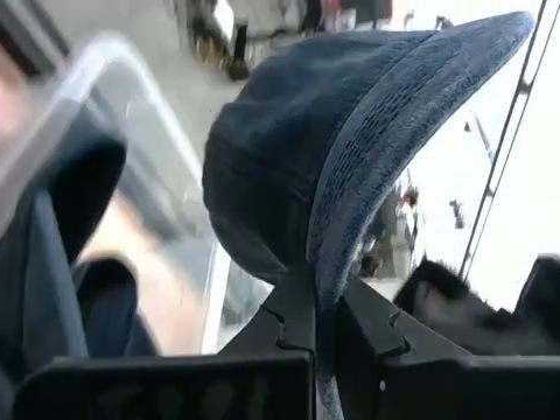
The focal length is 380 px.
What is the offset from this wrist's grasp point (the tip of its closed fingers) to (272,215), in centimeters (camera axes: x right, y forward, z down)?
(-1.5, 1.5, -1.8)

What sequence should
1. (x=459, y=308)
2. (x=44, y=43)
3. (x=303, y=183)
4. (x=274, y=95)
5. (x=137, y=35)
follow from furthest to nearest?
(x=137, y=35)
(x=44, y=43)
(x=459, y=308)
(x=274, y=95)
(x=303, y=183)

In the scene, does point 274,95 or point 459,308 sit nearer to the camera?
point 274,95

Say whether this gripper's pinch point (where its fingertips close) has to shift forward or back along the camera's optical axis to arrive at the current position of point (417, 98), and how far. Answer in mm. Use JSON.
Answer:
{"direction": "back", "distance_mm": 21}

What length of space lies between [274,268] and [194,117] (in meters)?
2.77

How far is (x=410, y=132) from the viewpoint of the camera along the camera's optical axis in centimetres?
8.4

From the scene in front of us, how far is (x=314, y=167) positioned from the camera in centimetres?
11.0

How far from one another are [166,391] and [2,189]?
13.5cm

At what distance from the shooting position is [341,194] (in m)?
0.09

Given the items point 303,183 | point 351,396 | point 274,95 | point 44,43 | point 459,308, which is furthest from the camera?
point 44,43

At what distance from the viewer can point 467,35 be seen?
3.69 inches

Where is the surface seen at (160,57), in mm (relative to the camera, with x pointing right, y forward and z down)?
(-731, 2330, -932)

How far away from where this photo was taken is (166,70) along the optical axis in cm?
240.3

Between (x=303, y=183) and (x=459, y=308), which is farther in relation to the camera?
(x=459, y=308)

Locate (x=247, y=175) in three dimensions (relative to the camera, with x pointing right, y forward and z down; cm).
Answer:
(-1.1, 12.9, -1.2)

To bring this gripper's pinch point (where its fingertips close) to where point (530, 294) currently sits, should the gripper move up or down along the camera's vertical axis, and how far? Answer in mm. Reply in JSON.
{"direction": "down", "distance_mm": 36}

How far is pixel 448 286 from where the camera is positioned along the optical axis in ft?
0.90

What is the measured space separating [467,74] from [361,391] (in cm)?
7.2

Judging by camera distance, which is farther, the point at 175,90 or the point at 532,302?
the point at 175,90

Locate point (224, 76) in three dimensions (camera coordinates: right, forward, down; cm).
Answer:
(-49.9, 343.0, -120.5)

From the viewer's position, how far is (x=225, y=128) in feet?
0.46

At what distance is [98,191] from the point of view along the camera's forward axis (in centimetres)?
15.9

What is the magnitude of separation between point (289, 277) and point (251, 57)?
144.68 inches

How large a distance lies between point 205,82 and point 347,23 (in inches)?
46.83

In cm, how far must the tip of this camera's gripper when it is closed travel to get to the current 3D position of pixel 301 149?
3.9

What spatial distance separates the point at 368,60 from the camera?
111mm

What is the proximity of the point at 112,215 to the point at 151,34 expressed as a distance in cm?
218.1
